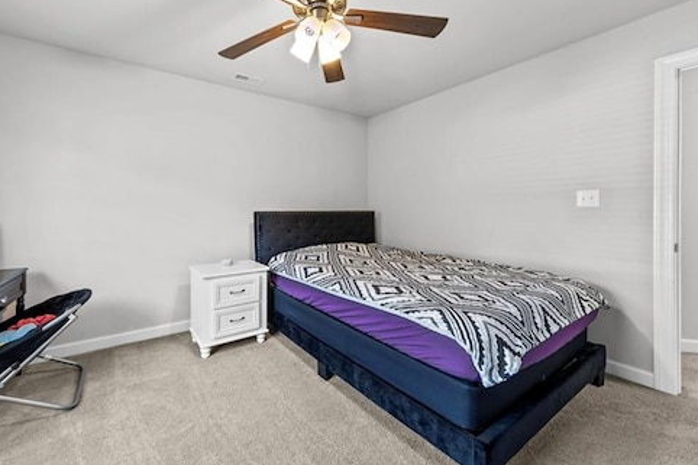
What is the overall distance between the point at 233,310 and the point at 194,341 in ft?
1.53

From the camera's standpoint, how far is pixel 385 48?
2499 mm

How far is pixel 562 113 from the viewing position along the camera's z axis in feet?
8.88

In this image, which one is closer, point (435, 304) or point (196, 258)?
point (435, 304)

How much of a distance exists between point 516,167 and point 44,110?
12.5 feet

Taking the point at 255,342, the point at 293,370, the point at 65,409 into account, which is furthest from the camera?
the point at 255,342

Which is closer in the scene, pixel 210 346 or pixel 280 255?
pixel 210 346

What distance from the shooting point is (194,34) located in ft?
6.86

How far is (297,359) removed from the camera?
252 cm

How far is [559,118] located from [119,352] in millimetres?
3931

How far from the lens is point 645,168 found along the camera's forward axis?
94.5 inches

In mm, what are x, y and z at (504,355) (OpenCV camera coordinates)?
(610, 500, 1455)

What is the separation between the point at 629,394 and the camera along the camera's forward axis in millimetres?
2368

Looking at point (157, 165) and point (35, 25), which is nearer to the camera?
point (35, 25)

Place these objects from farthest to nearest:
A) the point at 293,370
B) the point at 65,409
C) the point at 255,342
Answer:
1. the point at 255,342
2. the point at 293,370
3. the point at 65,409

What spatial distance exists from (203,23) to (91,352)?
264 centimetres

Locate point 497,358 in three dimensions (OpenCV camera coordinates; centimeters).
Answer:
(58, 51, 144)

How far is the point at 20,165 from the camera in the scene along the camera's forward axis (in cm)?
202

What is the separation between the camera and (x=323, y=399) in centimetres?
204

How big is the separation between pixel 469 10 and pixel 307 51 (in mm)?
1169

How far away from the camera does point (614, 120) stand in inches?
98.2

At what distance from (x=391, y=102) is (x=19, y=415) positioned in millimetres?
4013

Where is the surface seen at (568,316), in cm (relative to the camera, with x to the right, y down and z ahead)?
(115, 45, 198)
